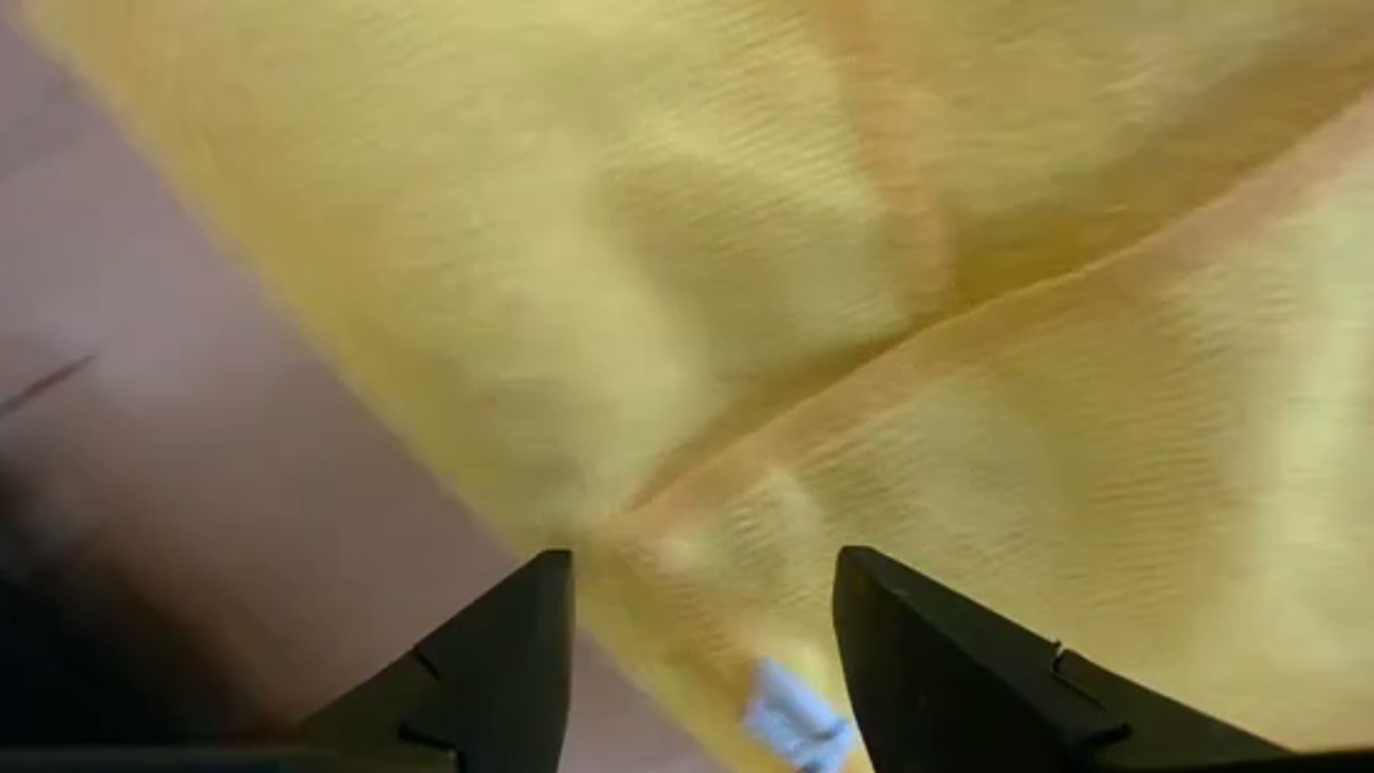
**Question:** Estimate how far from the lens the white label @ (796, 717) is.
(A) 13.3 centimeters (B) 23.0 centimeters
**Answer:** A

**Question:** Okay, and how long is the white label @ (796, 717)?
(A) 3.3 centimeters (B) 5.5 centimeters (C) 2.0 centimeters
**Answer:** C

